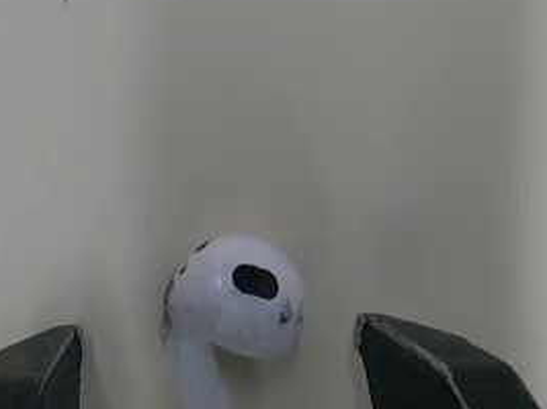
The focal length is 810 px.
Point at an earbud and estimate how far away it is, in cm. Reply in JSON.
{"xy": [234, 295], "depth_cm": 9.8}
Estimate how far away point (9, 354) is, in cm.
8.3
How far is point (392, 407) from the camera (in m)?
0.085
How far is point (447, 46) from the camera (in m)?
0.101
